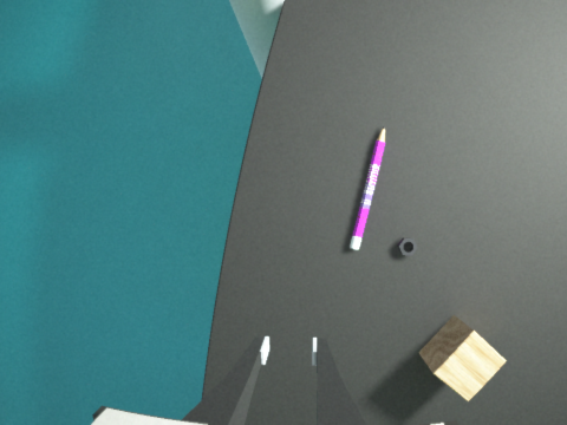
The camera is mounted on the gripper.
Please tell me the depth of the point at (341, 1) as seen from the camera. I need it in cm. No need to be exact.
34 cm
Work out how far the block located at (461, 358) is from the camera's viewpoint. I need it in cm. No need to be exact.
29 cm
For this image, determine the depth of the nut located at (412, 246). I need it in cm. No need to be exact.
33 cm
